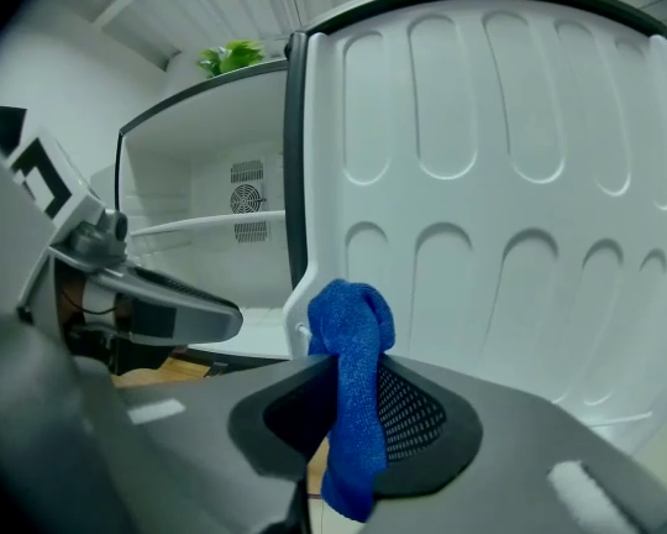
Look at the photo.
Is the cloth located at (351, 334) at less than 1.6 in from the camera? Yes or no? No
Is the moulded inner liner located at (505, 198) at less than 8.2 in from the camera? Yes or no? Yes
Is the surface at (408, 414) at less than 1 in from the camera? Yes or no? No
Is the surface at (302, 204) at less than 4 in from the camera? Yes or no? No
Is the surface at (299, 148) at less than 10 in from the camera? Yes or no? Yes
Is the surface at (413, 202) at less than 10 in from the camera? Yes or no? Yes
